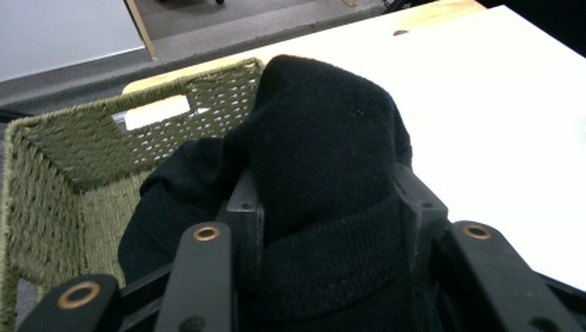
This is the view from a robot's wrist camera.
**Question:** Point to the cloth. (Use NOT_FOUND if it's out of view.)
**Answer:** column 325, row 130

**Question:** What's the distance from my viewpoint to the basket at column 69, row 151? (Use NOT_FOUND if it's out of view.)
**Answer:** Looks like 322mm.

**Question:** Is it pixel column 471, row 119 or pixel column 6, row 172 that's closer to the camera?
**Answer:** Pixel column 6, row 172 is nearer the lens.

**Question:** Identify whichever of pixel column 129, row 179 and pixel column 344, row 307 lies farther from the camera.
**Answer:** Probably pixel column 129, row 179.

